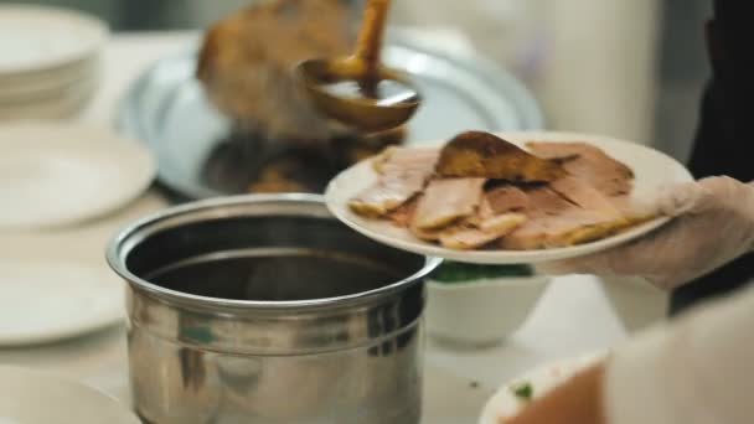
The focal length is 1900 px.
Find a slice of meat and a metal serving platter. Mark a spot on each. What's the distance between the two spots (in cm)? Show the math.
Slice of meat: pixel (494, 160), depth: about 136.0 cm
Metal serving platter: pixel (207, 130), depth: about 198.5 cm
Gap in the image plane: about 26.5 cm
Depth gap = 198.5 - 136.0 = 62.5 cm
Total distance = sqrt(gap in the image plane^2 + depth gap^2) = sqrt(26.5^2 + 62.5^2) = 67.9 cm
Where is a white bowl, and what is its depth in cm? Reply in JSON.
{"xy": [481, 308], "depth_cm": 150.1}
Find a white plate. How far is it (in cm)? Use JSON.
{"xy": [618, 149], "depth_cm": 142.0}
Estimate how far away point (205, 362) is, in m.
1.329
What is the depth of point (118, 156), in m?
1.896
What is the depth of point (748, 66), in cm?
156.7
